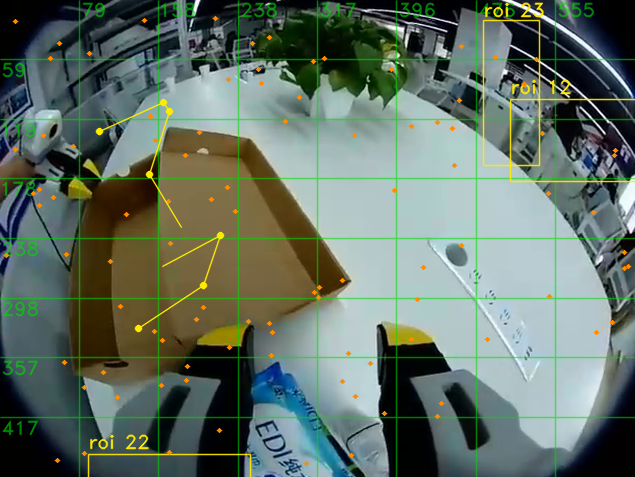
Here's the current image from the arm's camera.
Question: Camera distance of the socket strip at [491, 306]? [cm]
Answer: 23

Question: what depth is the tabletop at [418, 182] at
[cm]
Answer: 37

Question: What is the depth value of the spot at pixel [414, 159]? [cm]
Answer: 41

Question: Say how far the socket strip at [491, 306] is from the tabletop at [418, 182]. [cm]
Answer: 25

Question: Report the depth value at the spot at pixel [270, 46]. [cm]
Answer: 35

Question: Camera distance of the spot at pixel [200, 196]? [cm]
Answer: 24

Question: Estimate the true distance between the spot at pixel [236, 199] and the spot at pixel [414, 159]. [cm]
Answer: 36

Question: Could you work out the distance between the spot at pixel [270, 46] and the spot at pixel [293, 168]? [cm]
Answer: 32

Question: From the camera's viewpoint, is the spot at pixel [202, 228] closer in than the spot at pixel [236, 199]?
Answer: yes

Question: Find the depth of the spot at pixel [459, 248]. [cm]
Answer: 28

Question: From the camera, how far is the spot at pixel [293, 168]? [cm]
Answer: 37

